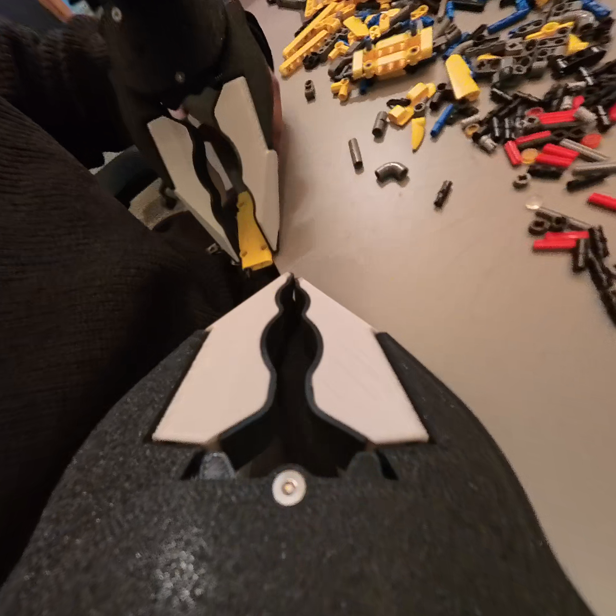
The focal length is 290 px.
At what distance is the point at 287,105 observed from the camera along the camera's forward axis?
0.268 m

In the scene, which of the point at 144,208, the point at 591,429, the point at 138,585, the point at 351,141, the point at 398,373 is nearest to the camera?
the point at 138,585

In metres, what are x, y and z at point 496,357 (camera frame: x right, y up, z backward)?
(0.091, -0.024, -0.143)

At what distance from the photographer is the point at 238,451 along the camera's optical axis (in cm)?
6.7

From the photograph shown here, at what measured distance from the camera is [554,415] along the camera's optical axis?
0.129m

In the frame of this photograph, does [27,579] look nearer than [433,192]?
Yes

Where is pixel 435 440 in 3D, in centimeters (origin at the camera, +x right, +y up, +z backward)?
(2.8, -3.0, -6.6)

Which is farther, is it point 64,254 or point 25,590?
point 64,254

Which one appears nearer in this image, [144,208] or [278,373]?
[278,373]

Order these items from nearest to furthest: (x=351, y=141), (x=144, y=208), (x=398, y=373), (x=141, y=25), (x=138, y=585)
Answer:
(x=138, y=585), (x=398, y=373), (x=141, y=25), (x=351, y=141), (x=144, y=208)

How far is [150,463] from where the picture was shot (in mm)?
59

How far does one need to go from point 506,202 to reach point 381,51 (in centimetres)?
16.2

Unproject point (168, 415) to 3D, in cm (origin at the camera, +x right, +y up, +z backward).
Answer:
(-3.4, -2.6, -6.8)

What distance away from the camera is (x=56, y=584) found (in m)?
0.041

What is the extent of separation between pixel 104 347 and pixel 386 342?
15.8 centimetres

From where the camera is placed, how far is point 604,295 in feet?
0.443

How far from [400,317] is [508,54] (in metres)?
0.193

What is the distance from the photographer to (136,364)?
0.180 m

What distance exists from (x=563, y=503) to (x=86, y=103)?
45.1 cm

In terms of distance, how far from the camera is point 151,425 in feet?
0.216

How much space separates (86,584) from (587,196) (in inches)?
9.10

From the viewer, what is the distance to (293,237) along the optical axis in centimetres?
21.2

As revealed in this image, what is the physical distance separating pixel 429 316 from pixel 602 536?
104 mm
